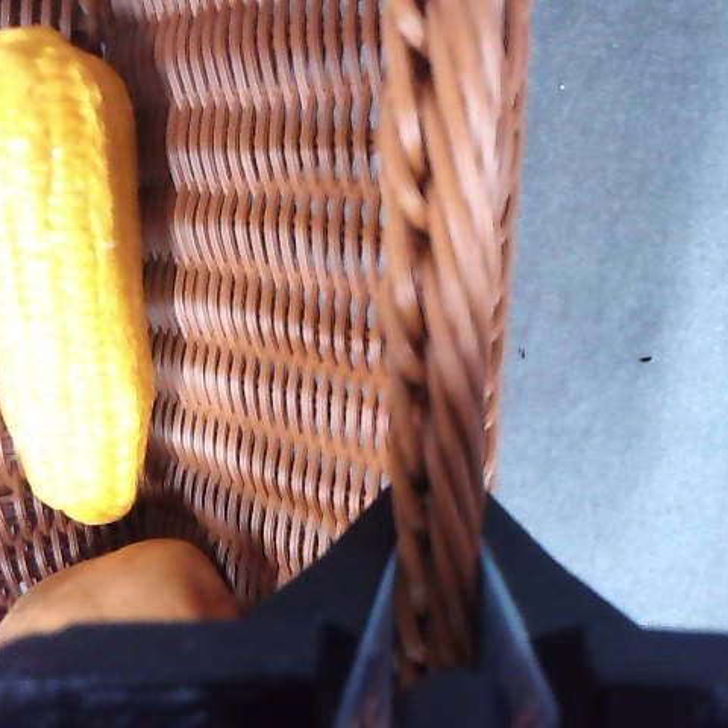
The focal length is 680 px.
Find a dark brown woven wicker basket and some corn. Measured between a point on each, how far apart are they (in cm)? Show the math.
Dark brown woven wicker basket: at (331, 143), depth ≈ 17.1 cm
Corn: at (38, 109), depth ≈ 17.6 cm
Offset in the image plane ≈ 7.7 cm
Depth offset = 17.6 − 17.1 = 0.5 cm
Total distance = √(offset in the image plane² + depth offset²) = √(7.7² + 0.5²) = 7.7 cm
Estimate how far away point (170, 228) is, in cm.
20.3
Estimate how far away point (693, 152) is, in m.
0.29
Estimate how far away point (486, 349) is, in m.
0.10
